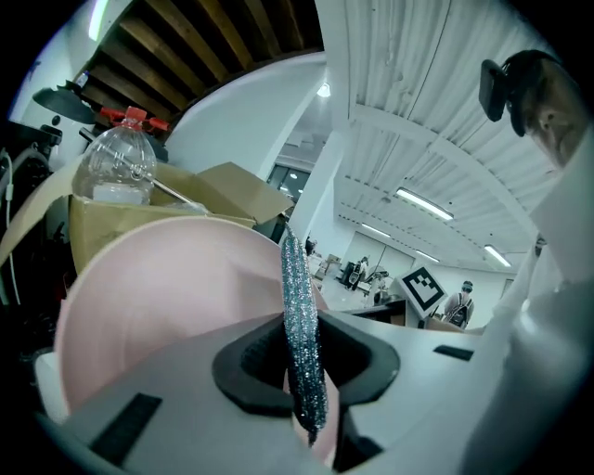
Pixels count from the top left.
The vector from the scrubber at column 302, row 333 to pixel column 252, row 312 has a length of 3.6 inches.
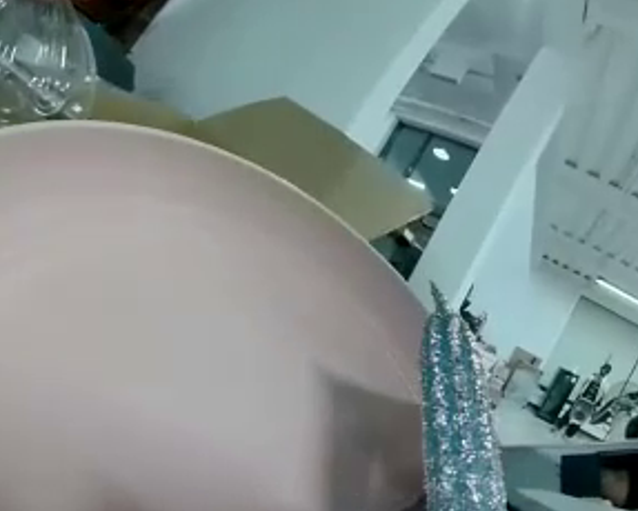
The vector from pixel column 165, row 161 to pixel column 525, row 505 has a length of 6.7 inches.
